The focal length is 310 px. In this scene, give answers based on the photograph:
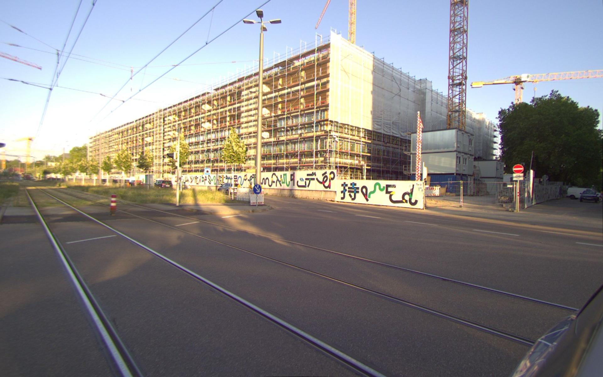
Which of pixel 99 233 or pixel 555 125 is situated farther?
pixel 555 125

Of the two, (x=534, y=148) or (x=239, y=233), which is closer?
(x=239, y=233)

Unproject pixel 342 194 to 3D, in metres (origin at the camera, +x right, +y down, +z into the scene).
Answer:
(4.23, 0.92, 29.42)

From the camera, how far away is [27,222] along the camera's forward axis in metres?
10.1

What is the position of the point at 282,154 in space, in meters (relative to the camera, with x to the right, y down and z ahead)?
(-2.48, -4.91, 51.96)

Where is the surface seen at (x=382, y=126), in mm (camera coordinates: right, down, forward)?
(14125, -9315, 51758)

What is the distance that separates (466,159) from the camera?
42104 millimetres

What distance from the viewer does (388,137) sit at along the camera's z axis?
185ft

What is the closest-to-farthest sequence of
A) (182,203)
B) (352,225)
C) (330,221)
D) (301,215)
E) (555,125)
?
(352,225), (330,221), (301,215), (182,203), (555,125)

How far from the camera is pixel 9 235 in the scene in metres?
7.83

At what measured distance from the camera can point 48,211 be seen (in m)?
13.6

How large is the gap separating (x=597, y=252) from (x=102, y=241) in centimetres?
1193

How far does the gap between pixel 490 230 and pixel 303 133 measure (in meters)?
38.9

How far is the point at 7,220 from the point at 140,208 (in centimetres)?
537

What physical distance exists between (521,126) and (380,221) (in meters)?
74.0

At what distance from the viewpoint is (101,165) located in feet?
176

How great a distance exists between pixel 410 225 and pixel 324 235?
4.71 m

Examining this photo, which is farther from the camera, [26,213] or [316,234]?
[26,213]

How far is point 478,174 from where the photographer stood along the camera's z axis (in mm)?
44581

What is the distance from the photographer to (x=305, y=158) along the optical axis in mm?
47953

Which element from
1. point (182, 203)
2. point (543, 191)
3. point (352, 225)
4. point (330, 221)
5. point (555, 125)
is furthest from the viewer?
point (555, 125)

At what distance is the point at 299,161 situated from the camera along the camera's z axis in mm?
49118

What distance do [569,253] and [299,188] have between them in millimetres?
28252
